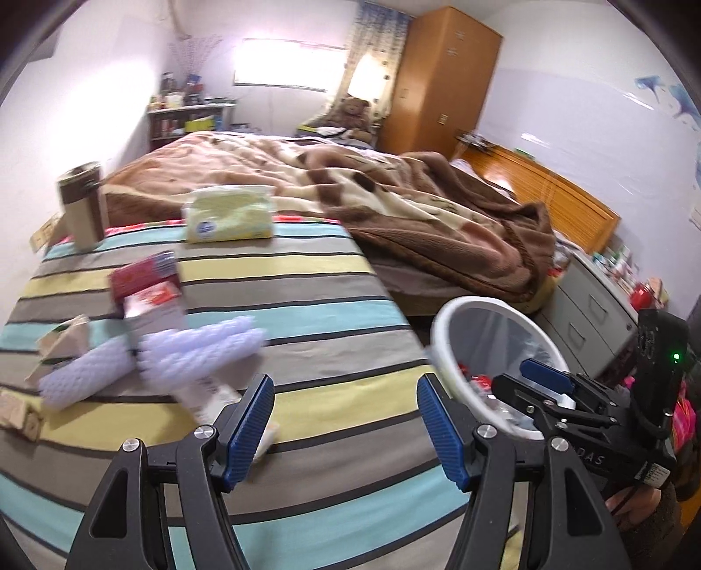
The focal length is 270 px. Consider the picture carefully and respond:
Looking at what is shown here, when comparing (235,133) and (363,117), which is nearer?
(235,133)

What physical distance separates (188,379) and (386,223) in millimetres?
625

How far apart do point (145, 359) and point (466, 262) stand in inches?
26.77

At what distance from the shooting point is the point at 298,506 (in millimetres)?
149

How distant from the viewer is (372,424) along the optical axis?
21.2 cm

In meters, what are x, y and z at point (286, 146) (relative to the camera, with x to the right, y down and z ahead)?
(-0.286, -0.748, 1.070)

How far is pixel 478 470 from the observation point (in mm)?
61

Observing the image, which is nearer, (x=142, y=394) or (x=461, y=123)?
(x=142, y=394)

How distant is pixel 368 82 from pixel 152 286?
2.709 m

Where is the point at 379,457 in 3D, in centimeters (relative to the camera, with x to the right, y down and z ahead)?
(2.5, 11.9, 19.0)

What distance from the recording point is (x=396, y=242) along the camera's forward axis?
1.885ft

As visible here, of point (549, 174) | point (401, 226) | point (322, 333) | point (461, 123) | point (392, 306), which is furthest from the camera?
point (461, 123)

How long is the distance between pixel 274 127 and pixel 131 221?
2312 mm

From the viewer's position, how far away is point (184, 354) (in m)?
0.157

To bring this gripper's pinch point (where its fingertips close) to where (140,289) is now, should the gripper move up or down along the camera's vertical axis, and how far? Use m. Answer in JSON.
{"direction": "up", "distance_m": 0.053}

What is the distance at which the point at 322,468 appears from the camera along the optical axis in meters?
0.175

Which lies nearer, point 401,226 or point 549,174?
point 401,226

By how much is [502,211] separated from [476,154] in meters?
1.089

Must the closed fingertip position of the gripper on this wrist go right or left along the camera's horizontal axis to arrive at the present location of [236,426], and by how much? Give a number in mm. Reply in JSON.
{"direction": "left", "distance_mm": 36}

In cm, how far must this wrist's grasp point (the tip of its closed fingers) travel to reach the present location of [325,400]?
10.2

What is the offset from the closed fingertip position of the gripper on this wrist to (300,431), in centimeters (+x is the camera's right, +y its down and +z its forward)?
(-3.7, 6.2, 6.4)

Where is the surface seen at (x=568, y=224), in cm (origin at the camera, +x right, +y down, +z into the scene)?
(114.5, -43.0, 99.7)

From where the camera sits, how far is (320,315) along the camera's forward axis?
29.5 cm

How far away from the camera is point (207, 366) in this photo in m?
0.167

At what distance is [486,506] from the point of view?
4.4 centimetres

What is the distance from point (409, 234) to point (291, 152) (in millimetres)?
753

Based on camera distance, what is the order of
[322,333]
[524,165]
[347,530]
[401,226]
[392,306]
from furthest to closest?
1. [524,165]
2. [401,226]
3. [392,306]
4. [322,333]
5. [347,530]
